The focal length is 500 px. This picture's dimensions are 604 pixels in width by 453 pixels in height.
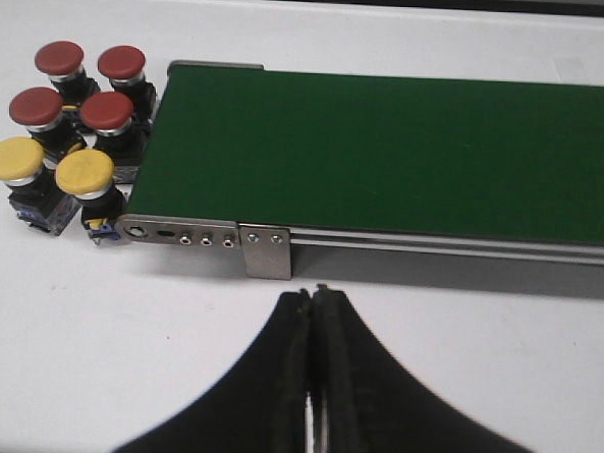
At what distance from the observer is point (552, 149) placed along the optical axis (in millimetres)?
360

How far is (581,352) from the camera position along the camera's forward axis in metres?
0.35

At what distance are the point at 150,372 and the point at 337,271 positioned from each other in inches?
5.91

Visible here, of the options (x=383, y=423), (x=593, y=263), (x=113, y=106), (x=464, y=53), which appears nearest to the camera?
(x=383, y=423)

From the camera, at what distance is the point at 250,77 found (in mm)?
401

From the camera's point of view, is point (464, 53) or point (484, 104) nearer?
point (484, 104)

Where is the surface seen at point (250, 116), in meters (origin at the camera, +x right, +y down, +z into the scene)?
(-0.040, -0.084, 0.379)

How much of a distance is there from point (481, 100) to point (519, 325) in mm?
173

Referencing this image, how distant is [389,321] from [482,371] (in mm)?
69

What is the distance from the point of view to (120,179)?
1.399 ft

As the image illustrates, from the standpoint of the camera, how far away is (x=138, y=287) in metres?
0.38

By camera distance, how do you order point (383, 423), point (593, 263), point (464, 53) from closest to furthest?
point (383, 423) → point (593, 263) → point (464, 53)

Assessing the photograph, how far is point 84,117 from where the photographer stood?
1.213 feet

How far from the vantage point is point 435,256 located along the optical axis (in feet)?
1.29

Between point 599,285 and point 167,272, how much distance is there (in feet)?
1.07

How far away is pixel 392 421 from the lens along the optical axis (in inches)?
2.68

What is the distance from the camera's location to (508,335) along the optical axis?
0.36 m

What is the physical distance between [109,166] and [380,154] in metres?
0.19

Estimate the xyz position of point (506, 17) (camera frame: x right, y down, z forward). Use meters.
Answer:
(0.232, -0.236, 0.558)

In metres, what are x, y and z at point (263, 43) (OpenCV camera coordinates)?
(-0.042, -0.198, 0.535)

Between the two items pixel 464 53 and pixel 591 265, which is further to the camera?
pixel 464 53

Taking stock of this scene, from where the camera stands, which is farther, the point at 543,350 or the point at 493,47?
the point at 493,47

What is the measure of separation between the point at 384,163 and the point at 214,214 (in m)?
0.12
